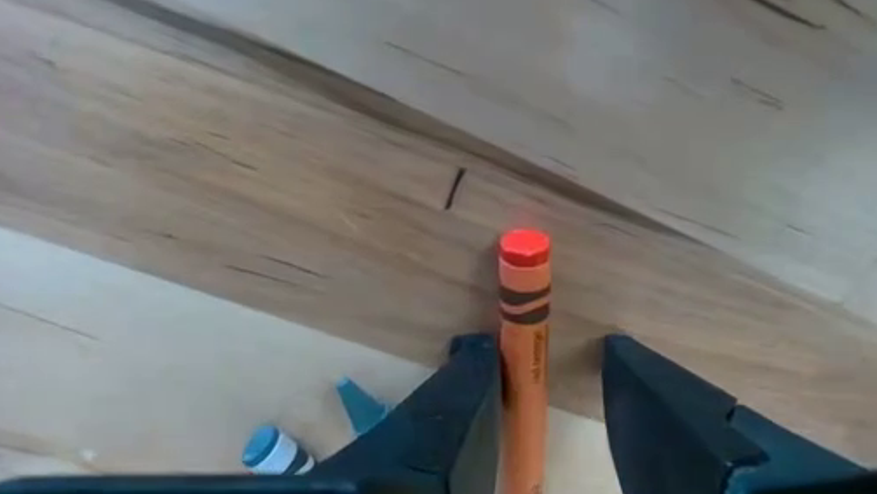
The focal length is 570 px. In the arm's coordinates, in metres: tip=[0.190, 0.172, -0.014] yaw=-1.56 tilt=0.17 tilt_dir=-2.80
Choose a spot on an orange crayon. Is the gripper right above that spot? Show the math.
Orange crayon: at (525, 243)
Going straight down, the gripper lands at: (559, 353)
Error right in the image: about -0.008 m
Error up in the image: about 0.026 m
Image right, in the arm's axes = (cos(yaw), sin(yaw)) = (cos(-1.56), sin(-1.56)) = (0.011, -1.000)
Image up, in the arm's axes = (-sin(yaw), cos(yaw)) = (1.000, 0.011)
Move = error right * image right + error up * image up = -0.008 * (0.011, -1.000) + 0.026 * (1.000, 0.011) = (0.026, 0.008) m
New position = tip + move = (0.190, 0.172) + (0.026, 0.008) = (0.216, 0.180) m
Length of the move = sqrt(0.026^2 + 0.008^2) = 0.027 m
Lined up (within 0.02 m)? 0.027 >= 0.02, so no
